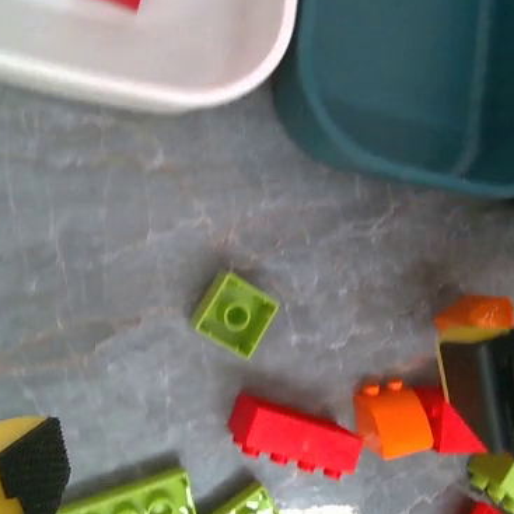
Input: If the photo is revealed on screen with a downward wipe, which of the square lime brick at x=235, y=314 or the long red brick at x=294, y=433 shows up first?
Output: the square lime brick
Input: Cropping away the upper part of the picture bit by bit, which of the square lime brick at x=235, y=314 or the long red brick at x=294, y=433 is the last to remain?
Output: the long red brick
